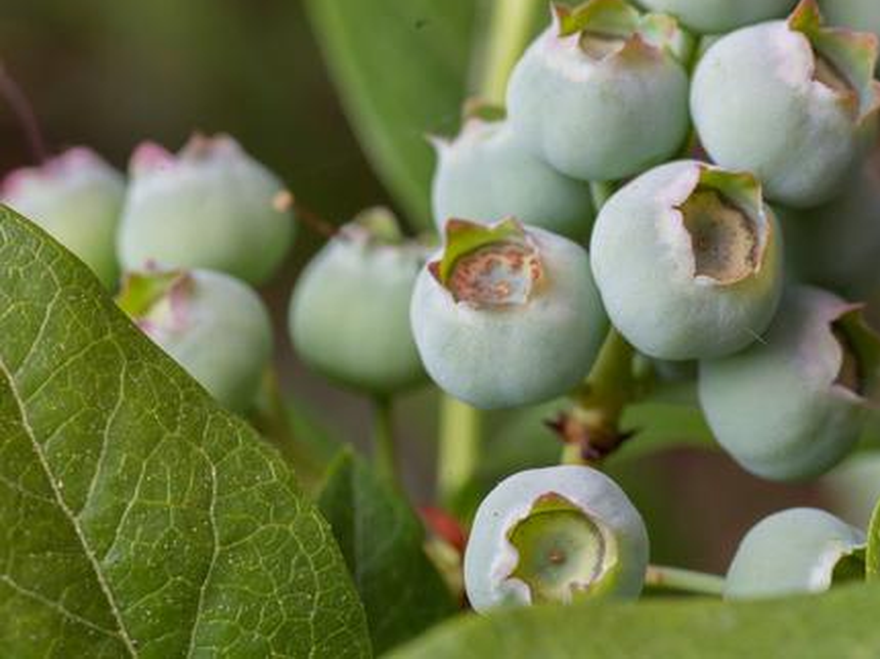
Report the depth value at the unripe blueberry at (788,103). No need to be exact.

Approx. 15 cm

